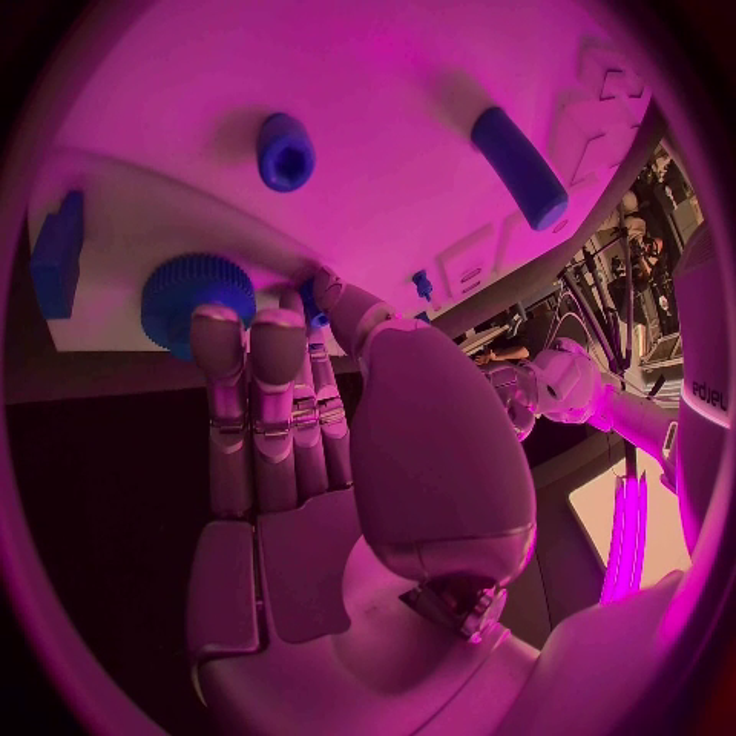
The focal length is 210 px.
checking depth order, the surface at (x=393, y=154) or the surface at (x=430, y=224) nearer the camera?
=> surface at (x=393, y=154)
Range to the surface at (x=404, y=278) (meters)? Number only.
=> 0.165
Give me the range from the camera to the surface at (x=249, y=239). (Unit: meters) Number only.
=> 0.077
